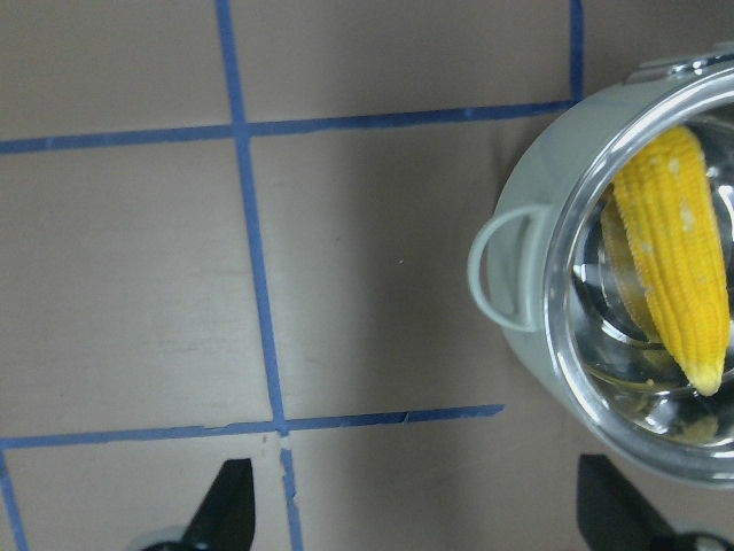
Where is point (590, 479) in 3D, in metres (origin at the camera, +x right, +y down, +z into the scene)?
(0.056, 0.052, 0.136)

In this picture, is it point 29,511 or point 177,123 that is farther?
point 29,511

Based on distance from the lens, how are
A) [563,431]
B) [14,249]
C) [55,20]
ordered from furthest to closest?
[563,431] → [14,249] → [55,20]

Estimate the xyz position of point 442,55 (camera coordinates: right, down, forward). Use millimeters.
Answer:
(54, -167, 401)

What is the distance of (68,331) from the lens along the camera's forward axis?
1.465ft

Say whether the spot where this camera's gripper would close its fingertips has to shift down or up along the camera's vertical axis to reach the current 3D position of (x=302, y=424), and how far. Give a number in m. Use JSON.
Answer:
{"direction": "down", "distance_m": 0.071}

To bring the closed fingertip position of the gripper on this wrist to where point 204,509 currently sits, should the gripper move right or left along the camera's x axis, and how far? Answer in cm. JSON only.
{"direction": "left", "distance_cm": 4.9}

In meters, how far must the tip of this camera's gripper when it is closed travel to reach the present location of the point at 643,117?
0.23

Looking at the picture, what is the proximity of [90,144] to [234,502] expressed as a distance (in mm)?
376

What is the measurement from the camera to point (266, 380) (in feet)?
1.50

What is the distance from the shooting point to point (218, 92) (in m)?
0.41

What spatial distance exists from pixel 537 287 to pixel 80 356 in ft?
1.23

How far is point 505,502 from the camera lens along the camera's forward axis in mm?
487

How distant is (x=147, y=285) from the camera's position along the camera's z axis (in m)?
0.44

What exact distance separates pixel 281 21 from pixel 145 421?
0.35 m

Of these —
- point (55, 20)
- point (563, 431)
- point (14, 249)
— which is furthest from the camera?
point (563, 431)

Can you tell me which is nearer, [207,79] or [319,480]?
[207,79]

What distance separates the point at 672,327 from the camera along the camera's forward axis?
343 millimetres

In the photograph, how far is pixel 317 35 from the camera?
0.40m

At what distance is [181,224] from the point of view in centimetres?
42.8

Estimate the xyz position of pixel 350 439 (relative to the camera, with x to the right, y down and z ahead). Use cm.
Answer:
(-1.7, 14.3, 47.1)

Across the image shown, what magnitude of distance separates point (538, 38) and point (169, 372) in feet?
1.31

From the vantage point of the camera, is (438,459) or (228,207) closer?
(228,207)

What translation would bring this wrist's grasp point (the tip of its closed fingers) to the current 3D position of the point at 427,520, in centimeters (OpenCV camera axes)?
(4.0, 16.6, 33.0)

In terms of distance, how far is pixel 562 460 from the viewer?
0.48 meters

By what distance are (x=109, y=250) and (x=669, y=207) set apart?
40.9cm

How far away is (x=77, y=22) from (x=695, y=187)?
1.447ft
